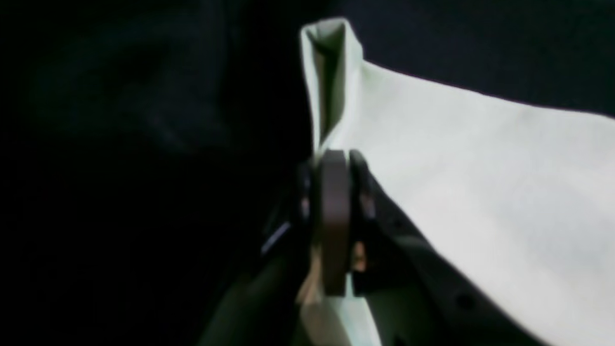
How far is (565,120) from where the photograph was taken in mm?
145

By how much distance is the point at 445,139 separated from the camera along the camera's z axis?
140 mm

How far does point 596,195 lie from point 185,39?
178mm

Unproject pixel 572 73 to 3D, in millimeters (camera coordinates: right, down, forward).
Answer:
(119, -45, 149)

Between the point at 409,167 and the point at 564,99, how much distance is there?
0.08 meters

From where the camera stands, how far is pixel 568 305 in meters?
0.13

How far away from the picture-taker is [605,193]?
133mm

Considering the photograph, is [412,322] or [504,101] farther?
[504,101]

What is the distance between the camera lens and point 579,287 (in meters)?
0.13

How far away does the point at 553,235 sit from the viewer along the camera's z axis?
0.434ft

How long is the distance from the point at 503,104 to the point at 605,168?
0.166 ft

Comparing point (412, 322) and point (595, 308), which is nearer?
point (412, 322)

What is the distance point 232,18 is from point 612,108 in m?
0.17

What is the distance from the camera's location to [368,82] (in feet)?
0.46

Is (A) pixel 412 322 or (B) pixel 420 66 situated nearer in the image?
(A) pixel 412 322

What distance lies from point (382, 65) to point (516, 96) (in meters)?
0.06

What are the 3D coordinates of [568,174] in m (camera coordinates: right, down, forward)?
(0.108, 0.001, 0.135)

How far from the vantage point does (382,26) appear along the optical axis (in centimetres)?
15.6

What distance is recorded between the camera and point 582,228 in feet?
0.43

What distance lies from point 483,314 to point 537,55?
143 mm

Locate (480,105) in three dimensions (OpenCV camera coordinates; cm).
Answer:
(7.4, -2.9, 14.4)
